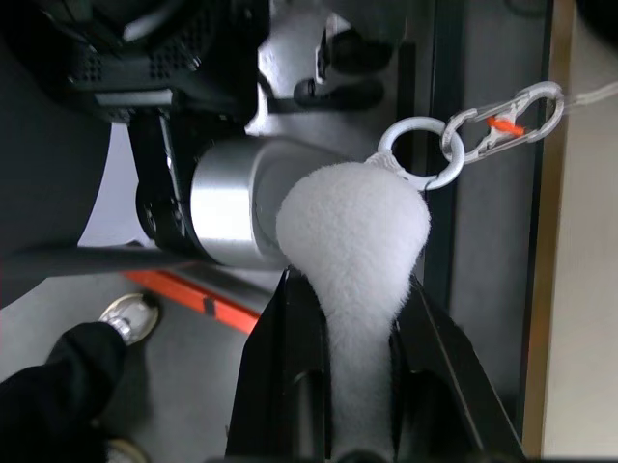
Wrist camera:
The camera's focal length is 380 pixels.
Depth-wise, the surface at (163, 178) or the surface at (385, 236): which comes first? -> The surface at (385, 236) sits closer.
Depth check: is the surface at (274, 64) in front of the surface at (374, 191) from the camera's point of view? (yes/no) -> No.
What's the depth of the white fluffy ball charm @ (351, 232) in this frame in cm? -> Roughly 7.0 cm.
